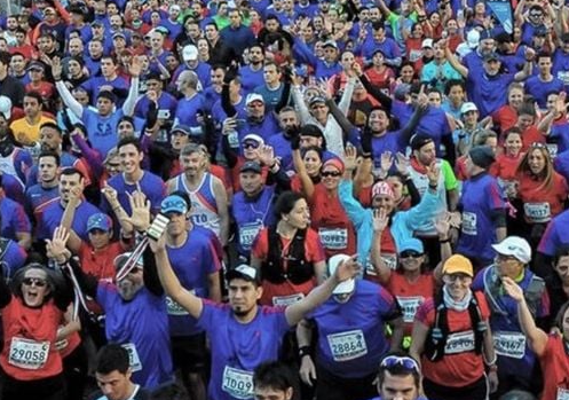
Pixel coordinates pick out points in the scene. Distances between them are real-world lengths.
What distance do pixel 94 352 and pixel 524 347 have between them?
10.5ft

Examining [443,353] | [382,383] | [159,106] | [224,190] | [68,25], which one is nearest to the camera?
[382,383]

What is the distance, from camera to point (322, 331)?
235 inches

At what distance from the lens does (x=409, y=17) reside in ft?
45.5

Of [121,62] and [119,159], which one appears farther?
[121,62]

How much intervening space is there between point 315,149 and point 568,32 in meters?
5.33

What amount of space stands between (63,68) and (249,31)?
2.87 m

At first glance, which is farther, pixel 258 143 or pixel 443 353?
pixel 258 143

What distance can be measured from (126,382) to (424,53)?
24.5 feet

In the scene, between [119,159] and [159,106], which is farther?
[159,106]

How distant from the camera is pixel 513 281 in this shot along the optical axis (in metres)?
5.79

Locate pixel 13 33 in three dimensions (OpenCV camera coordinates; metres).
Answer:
(-3.75, -2.31, 15.14)

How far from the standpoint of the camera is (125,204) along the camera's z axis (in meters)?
8.03

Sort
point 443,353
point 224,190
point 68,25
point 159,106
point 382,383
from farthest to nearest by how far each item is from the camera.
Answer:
point 68,25 → point 159,106 → point 224,190 → point 443,353 → point 382,383

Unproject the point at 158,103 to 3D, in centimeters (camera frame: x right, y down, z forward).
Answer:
(-120, -93, 1039)

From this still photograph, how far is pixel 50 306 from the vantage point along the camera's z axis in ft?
19.9

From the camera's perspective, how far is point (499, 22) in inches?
568

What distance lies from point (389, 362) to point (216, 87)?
608 centimetres

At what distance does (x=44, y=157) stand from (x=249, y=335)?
2.96 metres

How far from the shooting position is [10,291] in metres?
6.28

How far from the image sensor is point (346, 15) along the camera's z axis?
49.1 feet

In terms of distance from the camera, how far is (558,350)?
538 cm

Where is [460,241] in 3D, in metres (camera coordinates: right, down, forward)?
(1.27, 0.30, 7.68)
